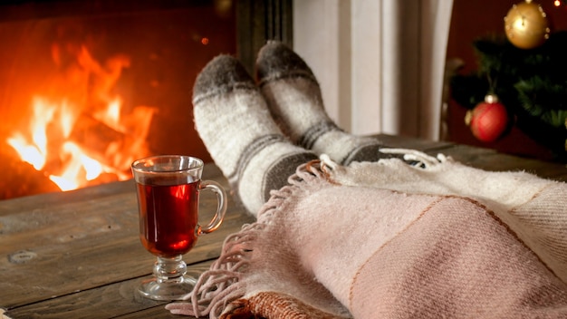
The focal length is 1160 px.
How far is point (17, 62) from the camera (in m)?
2.082
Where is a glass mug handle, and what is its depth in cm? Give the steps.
Pixel: (219, 207)
Edges: (211, 232), (216, 182)
Span in the image = sqrt((216 - 211)^2 + (232 - 182)^2) = 50 px
Real span: about 5.4 cm
Distance from the camera = focal length * real span / span in the image = 1160 * 5.4 / 50 = 125.3 cm
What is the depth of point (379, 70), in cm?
237.2
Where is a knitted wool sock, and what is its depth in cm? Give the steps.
Pixel: (242, 133)
Edges: (207, 64), (269, 195)
Span in the image = sqrt((269 - 207)^2 + (195 - 64)^2) = 145 px
Real span: about 19.3 cm
Distance from the camera = focal length * real span / span in the image = 1160 * 19.3 / 145 = 154.4 cm
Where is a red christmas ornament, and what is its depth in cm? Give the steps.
Pixel: (487, 120)
Edges: (480, 140), (496, 97)
Span in the image = sqrt((496 - 480)^2 + (140 - 97)^2) = 46 px
Real span: about 7.5 cm
Distance from the camera = focal length * real span / span in the image = 1160 * 7.5 / 46 = 189.1 cm
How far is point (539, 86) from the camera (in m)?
1.850
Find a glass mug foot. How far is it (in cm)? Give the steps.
Pixel: (170, 280)
Edges: (138, 292), (205, 267)
Span in the image = sqrt((205 - 138)^2 + (292 - 267)^2) = 72 px
Real span: about 7.5 cm
Distance from the camera = focal length * real span / span in the image = 1160 * 7.5 / 72 = 120.8 cm
